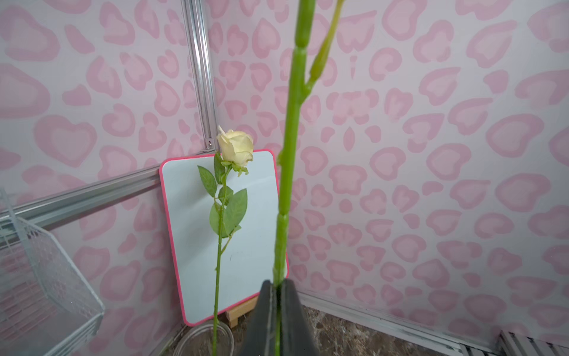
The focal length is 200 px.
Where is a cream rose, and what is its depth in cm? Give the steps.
Position in the image: (236, 142)
Edges: (219, 143), (252, 151)
Size in the image = √((252 − 219)² + (151 − 143)²) = 34 px
Physical size ≈ 5.7 cm
Depth = focal length × physical size ÷ size in the image = 200 × 5.7 ÷ 34 = 33.5 cm
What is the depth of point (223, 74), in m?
0.536
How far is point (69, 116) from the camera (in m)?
0.314
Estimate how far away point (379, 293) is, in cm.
54.7
